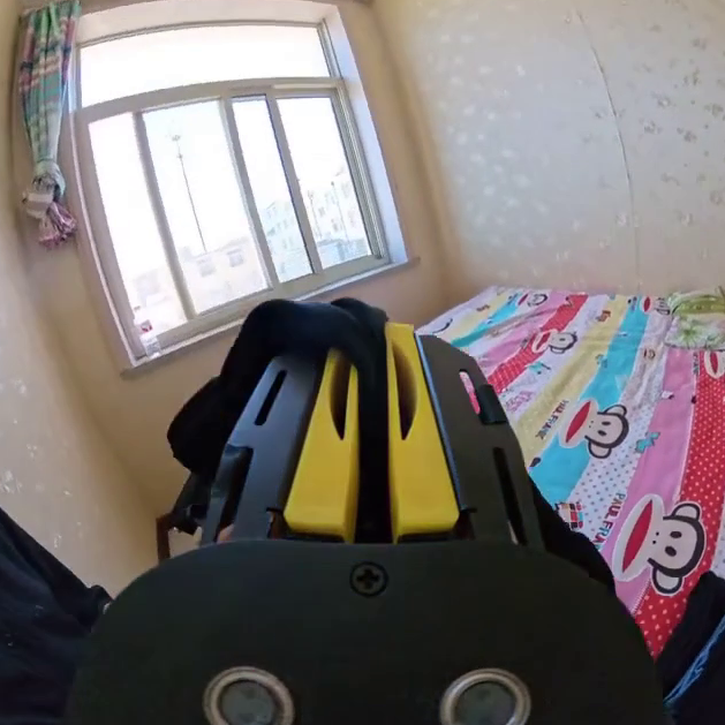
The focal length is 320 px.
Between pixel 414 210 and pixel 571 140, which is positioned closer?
pixel 571 140

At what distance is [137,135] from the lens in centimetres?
113.8

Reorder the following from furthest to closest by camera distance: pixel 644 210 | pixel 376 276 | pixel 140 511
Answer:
pixel 376 276 → pixel 140 511 → pixel 644 210

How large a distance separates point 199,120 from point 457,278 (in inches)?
70.55

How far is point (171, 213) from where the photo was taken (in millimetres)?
1343

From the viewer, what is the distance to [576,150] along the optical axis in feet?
3.455

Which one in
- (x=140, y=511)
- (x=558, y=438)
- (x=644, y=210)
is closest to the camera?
(x=558, y=438)

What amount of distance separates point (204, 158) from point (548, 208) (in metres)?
1.762

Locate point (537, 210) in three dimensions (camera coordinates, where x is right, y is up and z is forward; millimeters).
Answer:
(870, 736, 1353)

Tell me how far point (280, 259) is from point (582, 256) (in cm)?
156.0

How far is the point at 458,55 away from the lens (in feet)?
4.002

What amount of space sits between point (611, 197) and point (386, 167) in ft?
4.094

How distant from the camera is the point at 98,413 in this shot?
121.2 centimetres

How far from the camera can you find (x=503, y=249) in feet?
5.327

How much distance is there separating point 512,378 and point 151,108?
2.038 m

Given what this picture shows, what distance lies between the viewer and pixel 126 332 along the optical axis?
1.262 metres

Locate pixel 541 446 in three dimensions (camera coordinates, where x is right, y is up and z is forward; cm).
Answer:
(40.1, -19.6, 66.0)

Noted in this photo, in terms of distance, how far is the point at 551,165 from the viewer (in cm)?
118.6

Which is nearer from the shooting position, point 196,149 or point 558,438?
point 558,438

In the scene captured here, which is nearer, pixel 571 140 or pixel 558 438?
pixel 558 438

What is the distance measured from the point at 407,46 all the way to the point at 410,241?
1.294 metres

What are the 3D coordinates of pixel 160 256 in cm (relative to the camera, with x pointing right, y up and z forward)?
(-99.1, 49.7, 135.8)

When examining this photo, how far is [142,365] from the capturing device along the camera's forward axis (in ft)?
4.164
